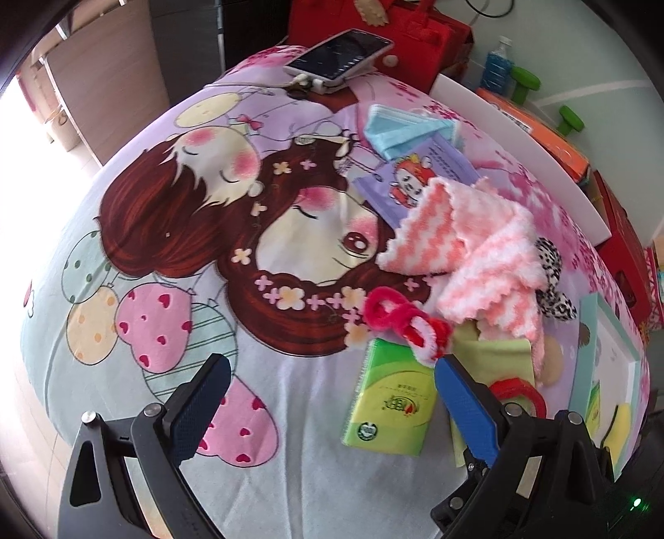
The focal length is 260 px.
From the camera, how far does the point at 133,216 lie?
0.493 ft

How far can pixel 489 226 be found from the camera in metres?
0.160

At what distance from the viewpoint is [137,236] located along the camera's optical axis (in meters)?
0.150

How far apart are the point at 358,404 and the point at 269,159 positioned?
0.614ft

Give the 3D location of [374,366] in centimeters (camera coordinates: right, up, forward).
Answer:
(2.4, -4.5, 13.5)

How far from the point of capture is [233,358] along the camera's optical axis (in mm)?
144

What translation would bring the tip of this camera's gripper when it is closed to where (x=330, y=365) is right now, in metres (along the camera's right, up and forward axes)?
(0.000, -0.014, 0.019)

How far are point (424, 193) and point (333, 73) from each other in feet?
0.657

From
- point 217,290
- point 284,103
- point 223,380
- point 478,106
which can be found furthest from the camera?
point 478,106

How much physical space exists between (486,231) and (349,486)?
0.201m

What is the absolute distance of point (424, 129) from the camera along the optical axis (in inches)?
7.56

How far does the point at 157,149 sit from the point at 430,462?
13.17 inches

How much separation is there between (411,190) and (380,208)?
0.028 metres

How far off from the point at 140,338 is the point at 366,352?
0.151m

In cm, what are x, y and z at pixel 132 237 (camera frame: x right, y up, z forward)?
(-15.1, 3.7, 14.8)

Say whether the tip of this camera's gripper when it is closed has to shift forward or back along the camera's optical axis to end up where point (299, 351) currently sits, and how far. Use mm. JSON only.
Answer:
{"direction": "forward", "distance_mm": 19}

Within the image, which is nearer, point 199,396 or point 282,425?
point 199,396

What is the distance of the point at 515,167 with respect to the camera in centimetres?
25.8

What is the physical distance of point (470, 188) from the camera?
0.533 ft

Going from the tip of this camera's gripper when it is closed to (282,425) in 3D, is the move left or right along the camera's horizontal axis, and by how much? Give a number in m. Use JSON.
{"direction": "left", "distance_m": 0.029}

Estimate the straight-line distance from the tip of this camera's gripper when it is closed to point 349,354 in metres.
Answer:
0.027

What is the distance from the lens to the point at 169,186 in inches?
6.36

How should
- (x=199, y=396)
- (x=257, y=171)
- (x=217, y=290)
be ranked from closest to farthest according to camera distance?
(x=199, y=396)
(x=217, y=290)
(x=257, y=171)

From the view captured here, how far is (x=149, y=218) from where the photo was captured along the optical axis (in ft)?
0.507

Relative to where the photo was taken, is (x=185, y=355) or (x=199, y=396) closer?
(x=199, y=396)

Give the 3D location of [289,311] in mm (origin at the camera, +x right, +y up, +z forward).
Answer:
(-25, -17, 157)

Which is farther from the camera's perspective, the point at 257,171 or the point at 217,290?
the point at 257,171
